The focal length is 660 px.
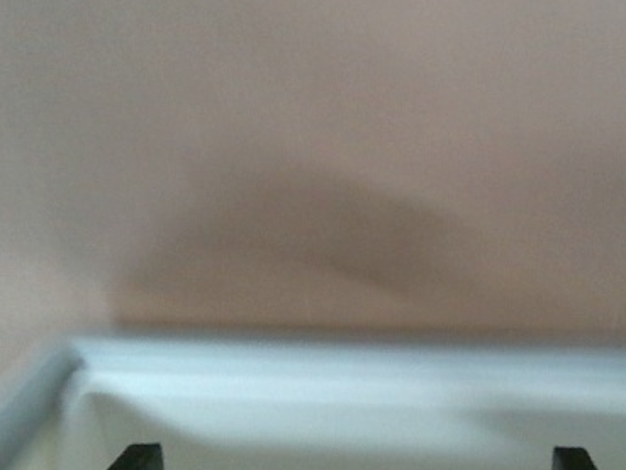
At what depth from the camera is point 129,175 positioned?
26.4 cm

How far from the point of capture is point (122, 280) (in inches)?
11.25

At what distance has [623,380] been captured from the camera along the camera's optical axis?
0.805 ft

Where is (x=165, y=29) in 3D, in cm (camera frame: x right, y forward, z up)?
(-5.1, 23.7, 7.1)

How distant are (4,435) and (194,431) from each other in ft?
0.235

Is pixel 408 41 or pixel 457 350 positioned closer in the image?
pixel 408 41

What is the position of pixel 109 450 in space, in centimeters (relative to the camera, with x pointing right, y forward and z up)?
(-8.7, 29.7, -9.3)

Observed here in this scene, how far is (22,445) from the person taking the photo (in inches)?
9.99

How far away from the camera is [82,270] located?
287 millimetres

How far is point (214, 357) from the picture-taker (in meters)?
0.274

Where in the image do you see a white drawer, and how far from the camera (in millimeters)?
[394, 372], 259 millimeters

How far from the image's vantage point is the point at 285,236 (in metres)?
0.263

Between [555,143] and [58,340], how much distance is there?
228 mm

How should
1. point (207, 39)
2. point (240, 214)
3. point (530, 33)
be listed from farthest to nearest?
point (240, 214) > point (207, 39) > point (530, 33)

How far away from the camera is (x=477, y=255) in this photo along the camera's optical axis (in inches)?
9.89

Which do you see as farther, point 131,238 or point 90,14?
point 131,238

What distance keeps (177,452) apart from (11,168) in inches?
5.38

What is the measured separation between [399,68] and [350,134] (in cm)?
3.0
